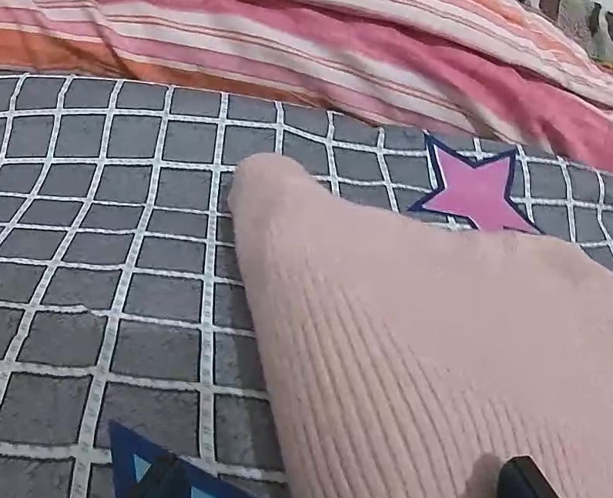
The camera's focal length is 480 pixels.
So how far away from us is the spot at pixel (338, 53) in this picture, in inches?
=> 14.5 inches
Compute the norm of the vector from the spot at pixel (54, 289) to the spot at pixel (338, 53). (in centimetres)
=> 28.1 centimetres
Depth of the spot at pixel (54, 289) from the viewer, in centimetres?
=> 20.8 centimetres
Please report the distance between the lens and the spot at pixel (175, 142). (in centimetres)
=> 32.7 centimetres
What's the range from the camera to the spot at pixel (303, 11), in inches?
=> 14.1 inches
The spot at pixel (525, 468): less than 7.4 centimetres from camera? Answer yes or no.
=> no
